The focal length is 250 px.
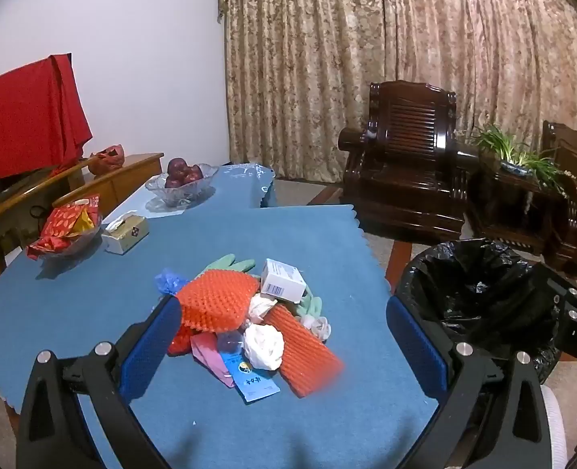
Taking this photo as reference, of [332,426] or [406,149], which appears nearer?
[332,426]

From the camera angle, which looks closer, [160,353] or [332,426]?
[160,353]

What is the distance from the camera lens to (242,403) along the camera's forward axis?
24.0 centimetres

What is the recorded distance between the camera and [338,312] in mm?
365

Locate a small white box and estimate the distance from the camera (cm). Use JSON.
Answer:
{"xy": [285, 280], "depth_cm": 32.6}

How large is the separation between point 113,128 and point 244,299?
70.80 inches

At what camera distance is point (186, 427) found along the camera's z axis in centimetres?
20.5

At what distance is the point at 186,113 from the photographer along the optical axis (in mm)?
1954

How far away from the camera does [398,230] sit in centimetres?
150.4

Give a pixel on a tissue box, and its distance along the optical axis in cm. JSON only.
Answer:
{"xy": [126, 233], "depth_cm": 52.7}

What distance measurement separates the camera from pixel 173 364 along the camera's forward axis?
0.285 metres

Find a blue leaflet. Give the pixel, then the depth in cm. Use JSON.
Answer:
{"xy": [253, 378], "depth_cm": 26.4}

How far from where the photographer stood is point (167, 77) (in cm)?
162.9

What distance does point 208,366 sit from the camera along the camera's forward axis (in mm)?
274

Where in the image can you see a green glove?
[230,264]

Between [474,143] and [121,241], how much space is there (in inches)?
84.00

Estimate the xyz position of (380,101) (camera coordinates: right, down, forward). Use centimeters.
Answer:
(71.0, -101.6, 161.2)

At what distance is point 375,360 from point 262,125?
2.477m

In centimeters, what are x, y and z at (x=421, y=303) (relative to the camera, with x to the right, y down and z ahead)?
(22.8, 11.9, 37.2)

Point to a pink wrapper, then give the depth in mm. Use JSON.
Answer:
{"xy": [212, 358], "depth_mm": 280}

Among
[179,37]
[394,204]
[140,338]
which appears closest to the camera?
[140,338]

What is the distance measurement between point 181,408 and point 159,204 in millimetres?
737

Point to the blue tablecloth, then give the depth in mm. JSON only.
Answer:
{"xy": [81, 295], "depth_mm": 391}
